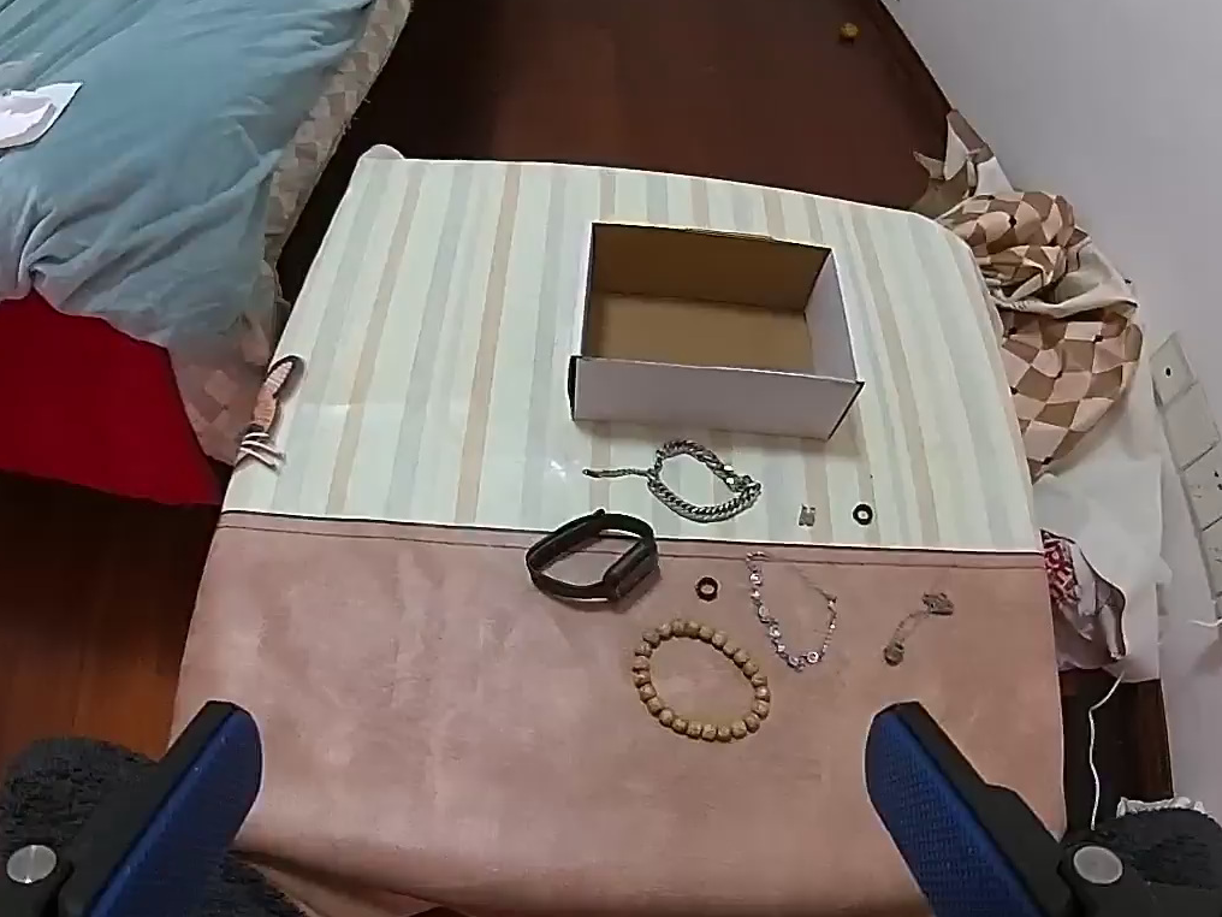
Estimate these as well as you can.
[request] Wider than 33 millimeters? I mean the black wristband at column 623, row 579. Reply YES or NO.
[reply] YES.
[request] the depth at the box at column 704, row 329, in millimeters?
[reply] Around 529 millimeters.
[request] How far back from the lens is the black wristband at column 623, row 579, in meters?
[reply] Around 0.415 meters.
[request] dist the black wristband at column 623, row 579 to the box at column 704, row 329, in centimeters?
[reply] Around 21.6 centimeters.
